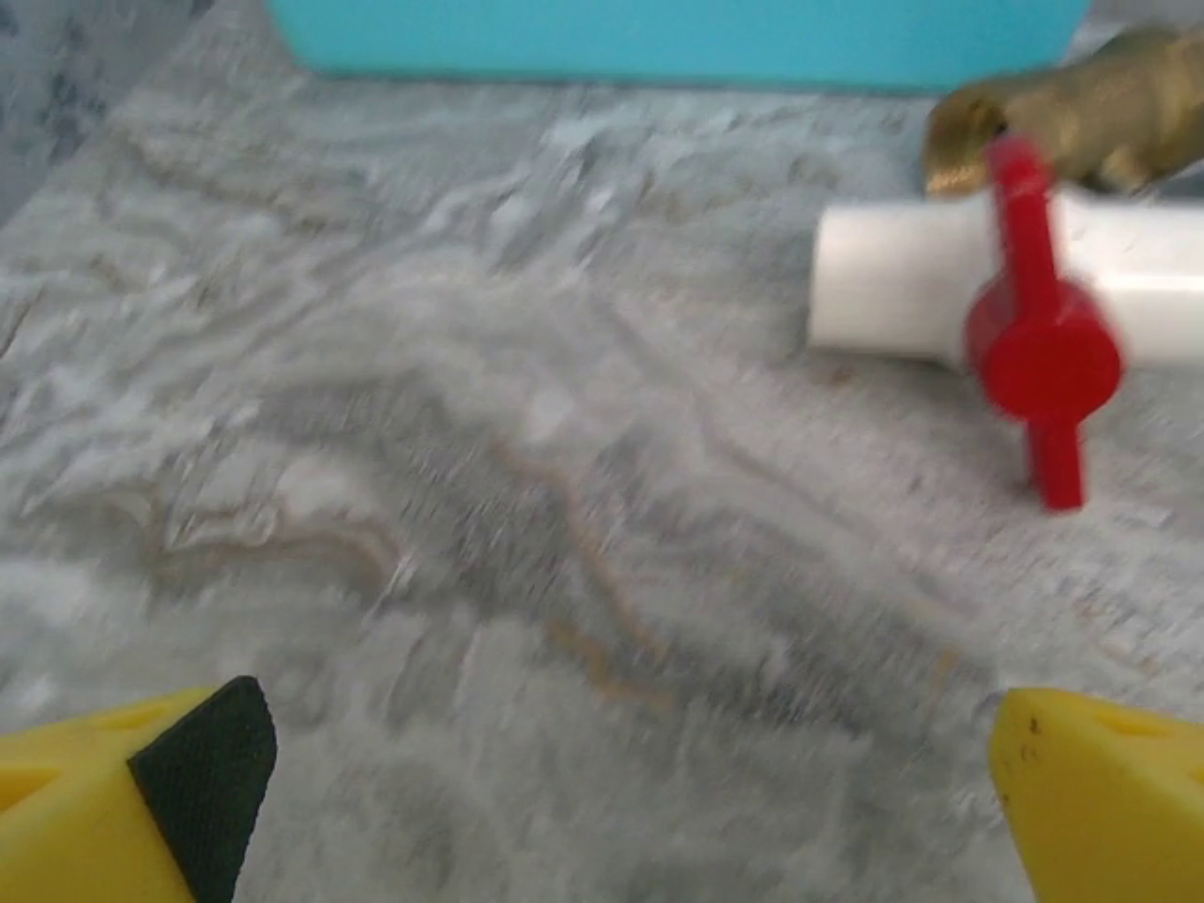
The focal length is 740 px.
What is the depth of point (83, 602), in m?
0.151
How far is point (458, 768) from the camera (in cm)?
12.9
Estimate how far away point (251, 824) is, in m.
0.092
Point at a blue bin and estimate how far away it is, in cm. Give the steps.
Pixel: (871, 46)
Edges: (290, 46), (1067, 46)
Apparent span = 1067 - 290 = 777 px
Actual span ~ 24.0 cm
Distance = focal length * actual span / apparent span = 740 * 24.0 / 777 = 22.9 cm
